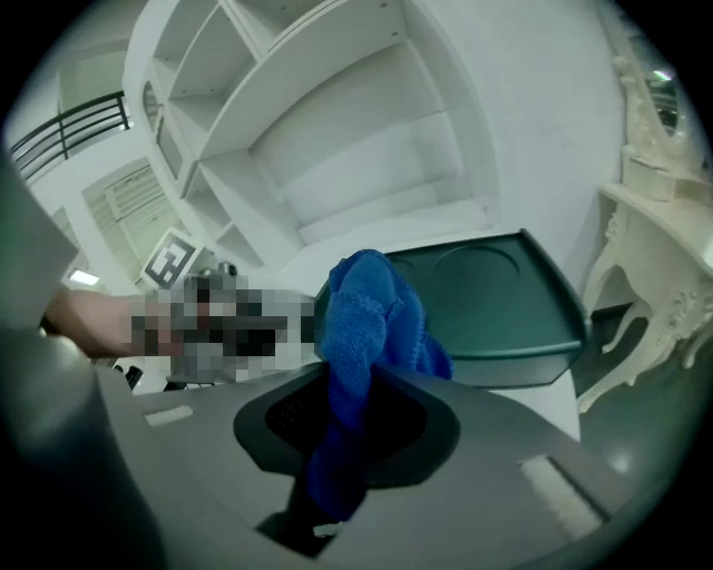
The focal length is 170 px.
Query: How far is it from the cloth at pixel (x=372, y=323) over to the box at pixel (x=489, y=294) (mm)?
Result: 109 mm
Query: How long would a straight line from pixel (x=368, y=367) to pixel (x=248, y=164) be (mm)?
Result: 823 mm
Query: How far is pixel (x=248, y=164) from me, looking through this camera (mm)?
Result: 538 mm
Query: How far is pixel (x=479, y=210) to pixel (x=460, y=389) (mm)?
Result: 430 mm
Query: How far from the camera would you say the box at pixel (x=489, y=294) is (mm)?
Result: 118 mm
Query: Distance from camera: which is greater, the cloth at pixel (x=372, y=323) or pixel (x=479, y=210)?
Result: pixel (x=479, y=210)
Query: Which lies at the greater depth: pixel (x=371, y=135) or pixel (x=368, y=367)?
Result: pixel (x=371, y=135)
